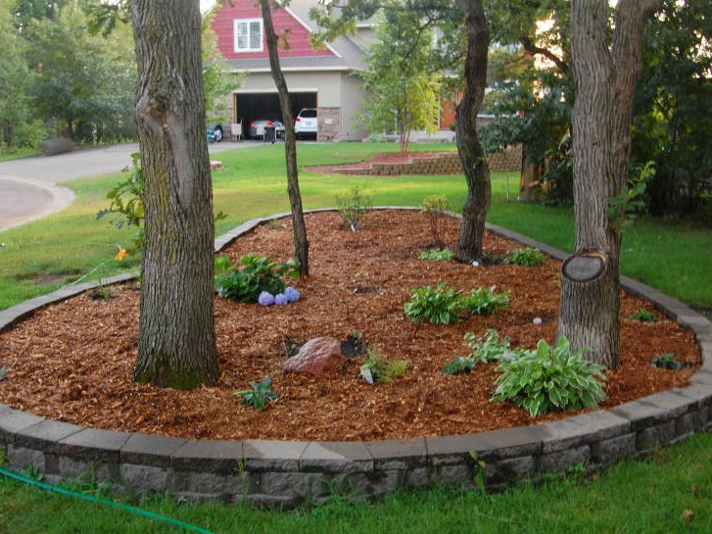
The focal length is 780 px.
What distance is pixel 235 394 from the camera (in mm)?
4174

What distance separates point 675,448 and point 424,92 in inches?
842

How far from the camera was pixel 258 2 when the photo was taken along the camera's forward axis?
780 cm

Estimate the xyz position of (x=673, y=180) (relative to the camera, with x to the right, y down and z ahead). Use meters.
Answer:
(4.58, -1.24, 11.24)

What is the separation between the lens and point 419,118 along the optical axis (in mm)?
24533

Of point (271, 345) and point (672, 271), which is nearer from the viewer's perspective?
point (271, 345)

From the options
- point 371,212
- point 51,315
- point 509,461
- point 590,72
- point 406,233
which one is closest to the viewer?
point 509,461

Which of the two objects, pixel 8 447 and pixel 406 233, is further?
pixel 406 233

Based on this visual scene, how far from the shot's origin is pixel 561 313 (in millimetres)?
4667

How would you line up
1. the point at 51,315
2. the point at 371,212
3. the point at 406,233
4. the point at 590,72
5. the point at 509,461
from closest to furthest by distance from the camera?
the point at 509,461 → the point at 590,72 → the point at 51,315 → the point at 406,233 → the point at 371,212

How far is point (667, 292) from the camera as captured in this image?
6812 millimetres

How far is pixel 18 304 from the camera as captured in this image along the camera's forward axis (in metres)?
6.06

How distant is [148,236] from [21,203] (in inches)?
463

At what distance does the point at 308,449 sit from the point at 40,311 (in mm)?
3266

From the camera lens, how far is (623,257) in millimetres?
8399

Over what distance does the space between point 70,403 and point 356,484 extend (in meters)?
1.66

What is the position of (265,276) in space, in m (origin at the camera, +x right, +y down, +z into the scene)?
(-0.72, 0.08, 6.24)

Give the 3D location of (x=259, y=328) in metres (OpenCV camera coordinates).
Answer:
(-0.68, 0.43, 5.43)

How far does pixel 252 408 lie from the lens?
4054mm

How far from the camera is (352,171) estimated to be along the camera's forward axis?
62.9 feet

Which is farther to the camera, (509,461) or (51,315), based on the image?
(51,315)

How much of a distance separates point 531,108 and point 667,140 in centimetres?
227

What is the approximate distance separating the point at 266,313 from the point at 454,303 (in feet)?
4.65
